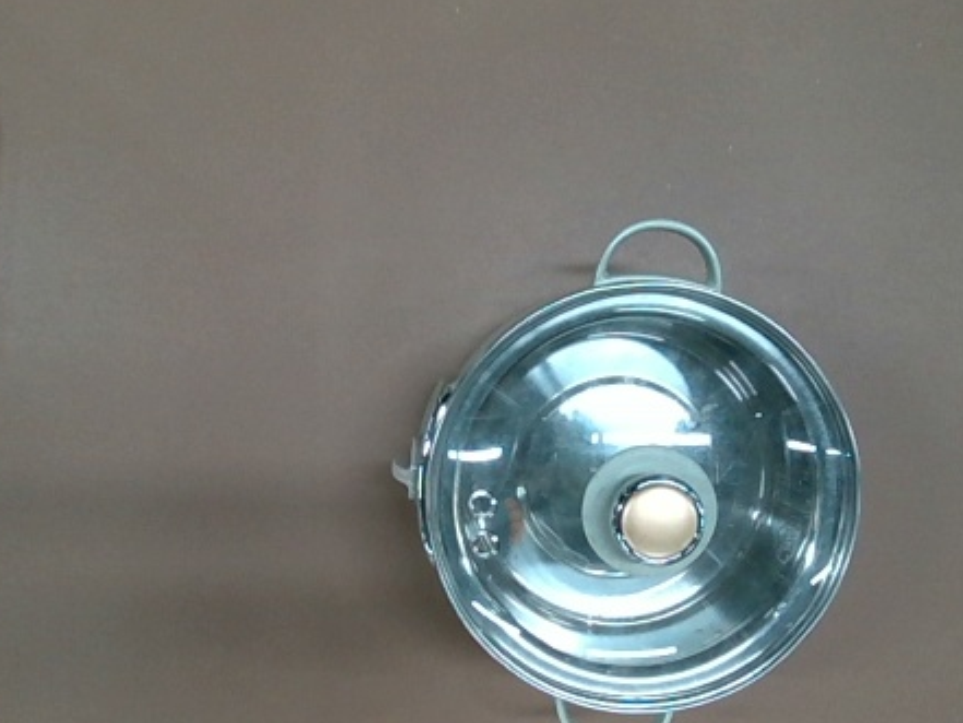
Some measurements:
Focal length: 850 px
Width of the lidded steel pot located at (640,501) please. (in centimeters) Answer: About 25 centimeters across.
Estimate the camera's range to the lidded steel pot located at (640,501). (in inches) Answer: Roughly 17 inches from the viewpoint.
